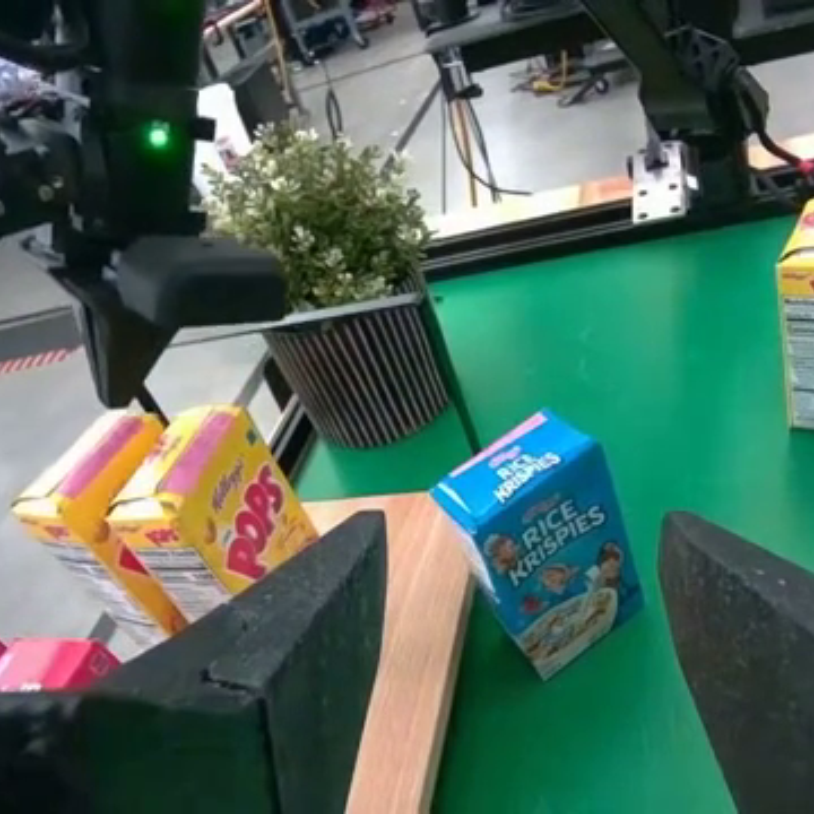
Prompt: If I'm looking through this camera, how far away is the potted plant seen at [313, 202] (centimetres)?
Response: approximately 48.1 cm

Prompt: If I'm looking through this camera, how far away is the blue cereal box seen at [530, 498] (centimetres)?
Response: approximately 32.2 cm

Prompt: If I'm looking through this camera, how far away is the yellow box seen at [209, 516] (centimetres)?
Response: approximately 33.1 cm

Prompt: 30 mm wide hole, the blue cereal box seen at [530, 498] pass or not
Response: no

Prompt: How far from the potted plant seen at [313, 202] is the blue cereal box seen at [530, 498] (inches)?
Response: approximately 10.6 in

